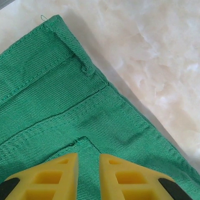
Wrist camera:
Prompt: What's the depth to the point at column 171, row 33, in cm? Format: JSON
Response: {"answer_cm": 20.2}

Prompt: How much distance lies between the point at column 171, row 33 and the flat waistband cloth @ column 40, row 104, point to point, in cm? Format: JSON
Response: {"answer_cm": 17.2}

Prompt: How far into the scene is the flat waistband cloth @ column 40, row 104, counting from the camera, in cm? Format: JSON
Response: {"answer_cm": 14.8}

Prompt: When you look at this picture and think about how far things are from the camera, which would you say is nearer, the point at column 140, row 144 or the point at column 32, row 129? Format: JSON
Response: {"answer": "point at column 32, row 129"}

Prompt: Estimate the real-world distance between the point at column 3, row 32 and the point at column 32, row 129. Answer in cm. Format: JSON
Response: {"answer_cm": 9.8}

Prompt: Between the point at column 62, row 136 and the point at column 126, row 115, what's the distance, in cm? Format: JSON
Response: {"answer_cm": 6.8}

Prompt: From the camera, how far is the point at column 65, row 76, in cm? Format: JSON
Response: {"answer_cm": 15.5}

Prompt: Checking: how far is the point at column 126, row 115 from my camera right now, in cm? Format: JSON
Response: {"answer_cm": 17.2}

